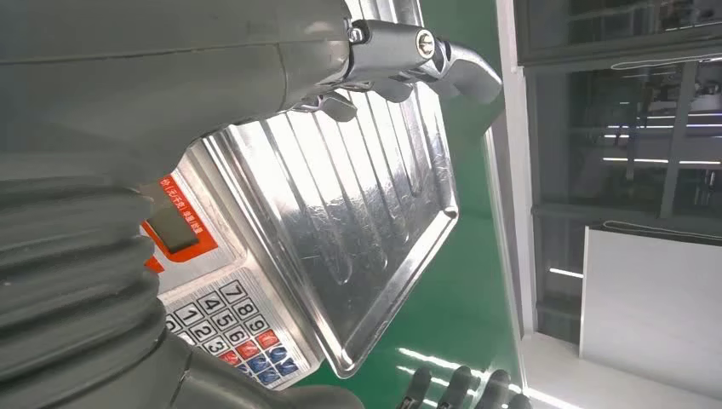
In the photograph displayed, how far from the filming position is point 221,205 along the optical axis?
19.6 cm

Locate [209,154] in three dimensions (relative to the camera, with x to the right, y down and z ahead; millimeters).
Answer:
(-79, -27, 186)

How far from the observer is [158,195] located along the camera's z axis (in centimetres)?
18.0

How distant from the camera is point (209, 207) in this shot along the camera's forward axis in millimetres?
192

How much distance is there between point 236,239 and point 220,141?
55mm

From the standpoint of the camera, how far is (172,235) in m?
0.191

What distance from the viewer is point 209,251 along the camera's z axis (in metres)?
0.201

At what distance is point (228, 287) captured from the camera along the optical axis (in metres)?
0.215

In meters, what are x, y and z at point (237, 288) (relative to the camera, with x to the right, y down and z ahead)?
(-0.075, 0.048, 0.217)

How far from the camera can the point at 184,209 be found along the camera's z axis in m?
0.187

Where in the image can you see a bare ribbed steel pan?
(357,212)

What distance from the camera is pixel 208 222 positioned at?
0.195 m
